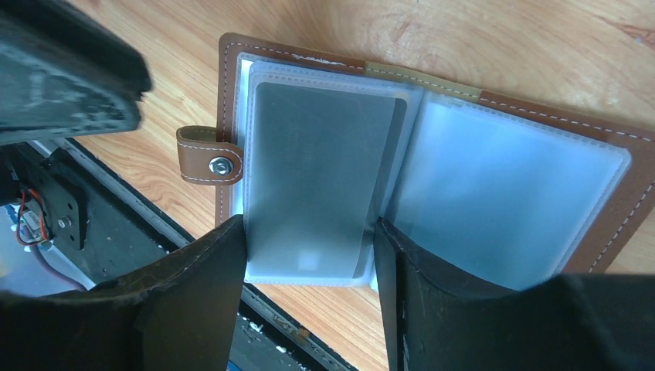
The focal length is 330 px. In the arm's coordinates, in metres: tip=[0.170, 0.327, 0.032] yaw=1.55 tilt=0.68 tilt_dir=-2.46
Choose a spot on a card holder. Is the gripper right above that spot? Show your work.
Card holder: pixel (506, 178)
Where the gripper would land: (310, 223)
Error right in the image ≈ 0.072 m
Error up in the image ≈ 0.032 m
Image right, in the arm's axes = (cos(yaw), sin(yaw)) = (cos(1.55), sin(1.55)) = (0.021, 1.000)
Image up, in the arm's axes = (-sin(yaw), cos(yaw)) = (-1.000, 0.021)
Move = error right × image right + error up × image up = 0.072 × (0.021, 1.000) + 0.032 × (-1.000, 0.021) = (-0.030, 0.073) m
Target = tip + move = (0.170, 0.327) + (-0.030, 0.073) = (0.140, 0.400) m
Distance to move = √((-0.030)² + 0.073²) = 0.079 m
Lined up (within 0.02 m)? 0.079 ≥ 0.02, so no
